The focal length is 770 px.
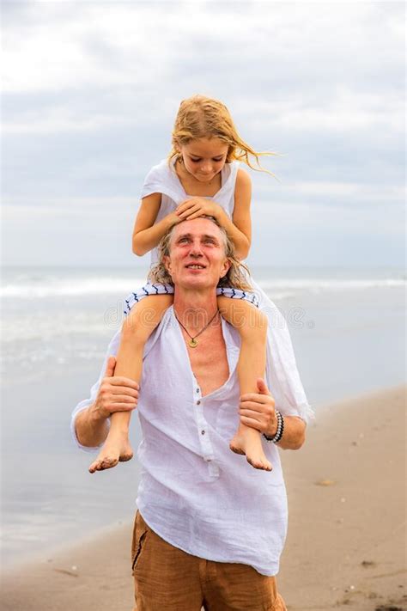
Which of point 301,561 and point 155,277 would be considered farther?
point 301,561

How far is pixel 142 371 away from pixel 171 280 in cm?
40

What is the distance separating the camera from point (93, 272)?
179 ft

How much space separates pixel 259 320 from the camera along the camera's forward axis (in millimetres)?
2838

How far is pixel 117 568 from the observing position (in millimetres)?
5188

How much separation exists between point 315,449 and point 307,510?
5.47ft

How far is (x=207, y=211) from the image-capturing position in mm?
3014

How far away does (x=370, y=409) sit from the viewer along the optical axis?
923cm

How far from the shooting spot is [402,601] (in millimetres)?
4547

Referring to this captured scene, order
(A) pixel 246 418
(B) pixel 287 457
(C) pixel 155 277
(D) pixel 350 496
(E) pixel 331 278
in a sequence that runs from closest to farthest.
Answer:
(A) pixel 246 418 → (C) pixel 155 277 → (D) pixel 350 496 → (B) pixel 287 457 → (E) pixel 331 278

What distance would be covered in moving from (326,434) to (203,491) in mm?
5787

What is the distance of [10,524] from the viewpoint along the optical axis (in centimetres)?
569

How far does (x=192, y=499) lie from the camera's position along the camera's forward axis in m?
2.65

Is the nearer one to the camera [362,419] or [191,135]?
[191,135]

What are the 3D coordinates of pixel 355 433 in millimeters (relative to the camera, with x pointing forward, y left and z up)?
(8289, -1629, -1375)

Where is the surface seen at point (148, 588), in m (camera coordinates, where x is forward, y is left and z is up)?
(2.64, 0.19, -0.97)

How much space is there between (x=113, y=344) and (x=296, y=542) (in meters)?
3.19

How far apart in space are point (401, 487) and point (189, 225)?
441cm

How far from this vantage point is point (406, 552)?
17.1 feet

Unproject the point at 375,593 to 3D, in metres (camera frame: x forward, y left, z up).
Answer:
(4.67, -1.04, -1.74)

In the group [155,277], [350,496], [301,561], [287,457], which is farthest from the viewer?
[287,457]

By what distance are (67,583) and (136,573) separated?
2527 millimetres

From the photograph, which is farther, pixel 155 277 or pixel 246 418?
pixel 155 277
